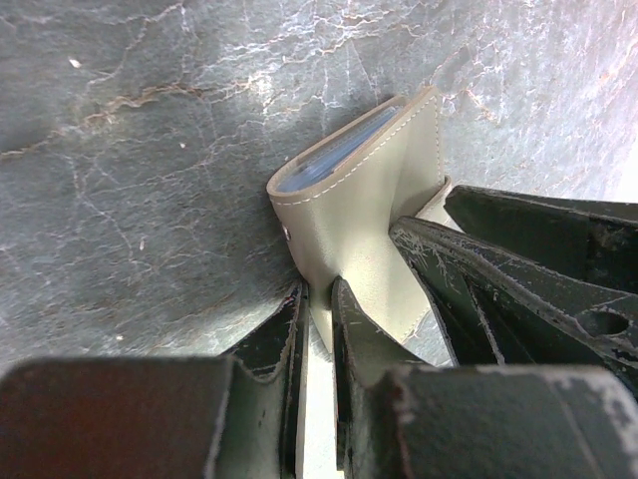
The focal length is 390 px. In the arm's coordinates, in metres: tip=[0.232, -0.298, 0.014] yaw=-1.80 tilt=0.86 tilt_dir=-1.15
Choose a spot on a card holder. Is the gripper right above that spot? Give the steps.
Card holder: at (373, 174)
Going straight down, the gripper lands at: (305, 284)
Offset right in the image ~ 0.014 m
Offset up in the image ~ 0.045 m
Image right, in the arm's axes = (cos(yaw), sin(yaw)) = (cos(-1.80), sin(-1.80)) = (-0.227, -0.974)
Image up, in the arm's axes = (-sin(yaw), cos(yaw)) = (0.974, -0.227)
Move = offset right * image right + offset up * image up = 0.014 * (-0.227, -0.974) + 0.045 * (0.974, -0.227) = (0.041, -0.024) m
New position = tip + move = (0.232, -0.298) + (0.041, -0.024) = (0.273, -0.322) m
Length of the move = sqrt(0.041**2 + (-0.024)**2) = 0.048 m
Lined up (within 0.02 m)? 0.048 >= 0.02, so no
